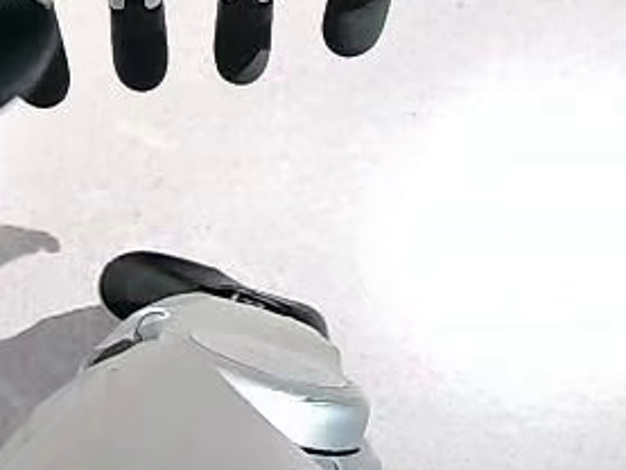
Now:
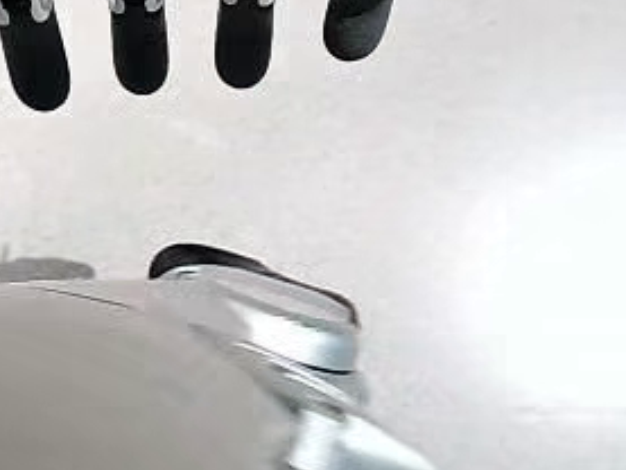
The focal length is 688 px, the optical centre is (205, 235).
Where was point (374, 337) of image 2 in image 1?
[345, 349]
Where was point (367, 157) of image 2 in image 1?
[330, 153]
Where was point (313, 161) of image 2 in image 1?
[272, 159]
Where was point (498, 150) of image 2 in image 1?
[468, 144]
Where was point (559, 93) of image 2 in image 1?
[530, 83]
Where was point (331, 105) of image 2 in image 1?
[290, 98]
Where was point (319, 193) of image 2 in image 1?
[280, 193]
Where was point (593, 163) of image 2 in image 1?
[566, 157]
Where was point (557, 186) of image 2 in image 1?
[530, 181]
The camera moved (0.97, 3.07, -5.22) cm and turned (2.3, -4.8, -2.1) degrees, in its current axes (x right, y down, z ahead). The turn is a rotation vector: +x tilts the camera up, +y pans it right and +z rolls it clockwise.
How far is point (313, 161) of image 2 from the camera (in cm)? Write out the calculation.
In image 1: (272, 159)
Lens distortion: small
Corrected for the turn = (272, 159) rotated by (-2.3, 4.8, 2.1) degrees = (333, 190)
Shift in y = 190 − 161 = 29 px
Pixels from centre = 190 − 235 = -45 px
Depth = (focal length × move down − pixels from centre × move ahead) / shift = (688 × 3.07 − (-45) × (-5.22)) / 29 = (2112.16 − 234.9) / 29 = 1877.26 / 29 = 64.7 cm
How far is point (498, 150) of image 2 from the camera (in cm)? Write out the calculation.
In image 1: (468, 144)
Lens distortion: small
Corrected for the turn = (468, 144) rotated by (-2.3, 4.8, 2.1) degrees = (538, 180)
Shift in x = 538 − 498 = 40 px
Pixels from centre = 538 − 205 = 333 px
Depth = (focal length × move right − pixels from centre × move ahead) / shift = (688 × 0.97 − 333 × (-5.22)) / 40 = (667.36 − (-1738.26)) / 40 = 2405.62 / 40 = 60.1 cm
